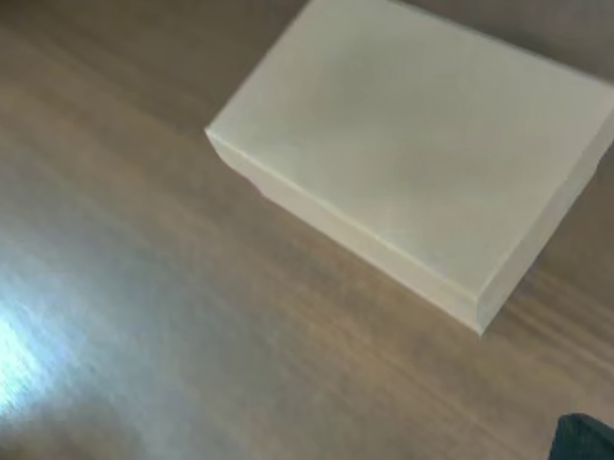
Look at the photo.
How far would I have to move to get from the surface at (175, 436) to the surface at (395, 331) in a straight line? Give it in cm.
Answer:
16.9 centimeters.
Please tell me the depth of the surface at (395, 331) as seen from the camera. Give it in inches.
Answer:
16.2 inches.
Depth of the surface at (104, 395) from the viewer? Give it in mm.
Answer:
449 millimeters.
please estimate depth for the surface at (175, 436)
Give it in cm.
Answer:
42.4 centimeters.
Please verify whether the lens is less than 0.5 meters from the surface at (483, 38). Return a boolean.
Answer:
True
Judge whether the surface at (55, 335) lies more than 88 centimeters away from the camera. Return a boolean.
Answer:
False
